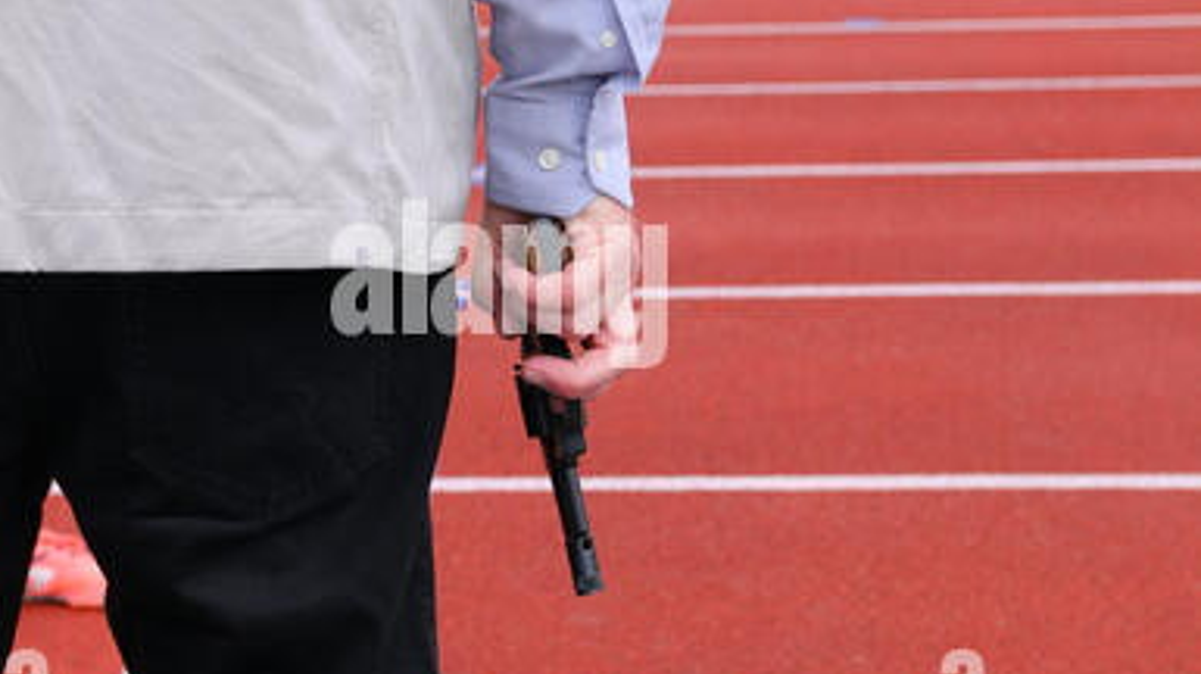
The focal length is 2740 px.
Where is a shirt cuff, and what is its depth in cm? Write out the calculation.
Position in the image: (556, 151)
Endpoints: (488, 157), (628, 145)
Apparent span = √((628 - 488)² + (157 - 145)²) = 141 px
Real span ≈ 8.8 cm
Depth = focal length · real span / apparent span = 2740 · 8.8 / 141 = 171.0 cm
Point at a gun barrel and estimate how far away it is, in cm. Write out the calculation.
Position in the image: (575, 532)
Endpoints: (563, 469), (591, 594)
Apparent span = √((591 - 563)² + (594 - 469)²) = 128 px
Real span ≈ 8.6 cm
Depth = focal length · real span / apparent span = 2740 · 8.6 / 128 = 184.1 cm
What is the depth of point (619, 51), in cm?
167.6
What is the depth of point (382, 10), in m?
1.57
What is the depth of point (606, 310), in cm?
171.8
